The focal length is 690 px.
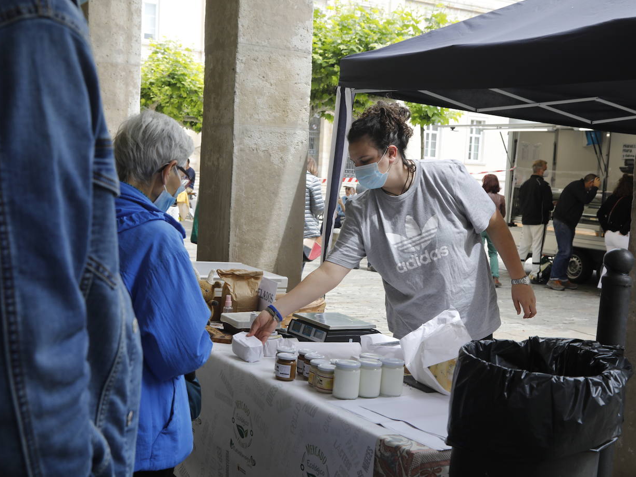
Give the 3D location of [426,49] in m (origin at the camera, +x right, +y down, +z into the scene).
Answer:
(0.66, -1.16, 4.24)

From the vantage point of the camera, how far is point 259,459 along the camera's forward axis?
8.27 ft

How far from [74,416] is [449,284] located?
2.33m

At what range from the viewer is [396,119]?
3.05m

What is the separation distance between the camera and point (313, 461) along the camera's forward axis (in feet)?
7.32

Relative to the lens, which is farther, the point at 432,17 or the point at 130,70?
the point at 432,17

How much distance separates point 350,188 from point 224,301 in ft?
41.7

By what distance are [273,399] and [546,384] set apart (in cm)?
113

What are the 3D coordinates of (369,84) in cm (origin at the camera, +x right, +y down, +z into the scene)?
(35, -107, 480)

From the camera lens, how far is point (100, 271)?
88 cm

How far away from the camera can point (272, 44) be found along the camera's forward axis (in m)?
4.76

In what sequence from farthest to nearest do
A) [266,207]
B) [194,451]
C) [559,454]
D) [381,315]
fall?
[381,315], [266,207], [194,451], [559,454]

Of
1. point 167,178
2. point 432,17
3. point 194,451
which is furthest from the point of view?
point 432,17

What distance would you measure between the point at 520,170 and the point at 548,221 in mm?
1376

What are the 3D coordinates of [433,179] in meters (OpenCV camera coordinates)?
(0.50, -0.26, 3.04)

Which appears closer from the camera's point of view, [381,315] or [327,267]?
[327,267]

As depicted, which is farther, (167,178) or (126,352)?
(167,178)

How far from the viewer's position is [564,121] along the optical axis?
626 cm

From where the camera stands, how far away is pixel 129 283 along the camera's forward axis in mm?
1795

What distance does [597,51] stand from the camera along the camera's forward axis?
3.30m

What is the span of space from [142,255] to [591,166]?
10.9 m

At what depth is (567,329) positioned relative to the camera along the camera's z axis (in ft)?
25.0

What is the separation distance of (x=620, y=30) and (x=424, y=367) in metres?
1.93
